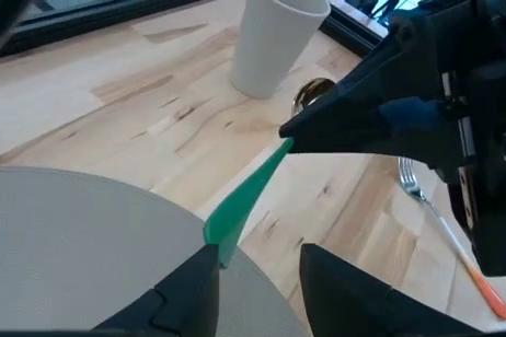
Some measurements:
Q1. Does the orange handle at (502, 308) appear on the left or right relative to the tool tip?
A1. right

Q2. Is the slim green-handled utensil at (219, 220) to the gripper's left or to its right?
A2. left

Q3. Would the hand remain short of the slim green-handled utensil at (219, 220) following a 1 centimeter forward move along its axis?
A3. yes

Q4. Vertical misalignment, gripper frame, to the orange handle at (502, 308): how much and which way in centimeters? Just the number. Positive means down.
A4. +15.4

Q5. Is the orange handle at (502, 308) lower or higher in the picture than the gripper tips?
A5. lower

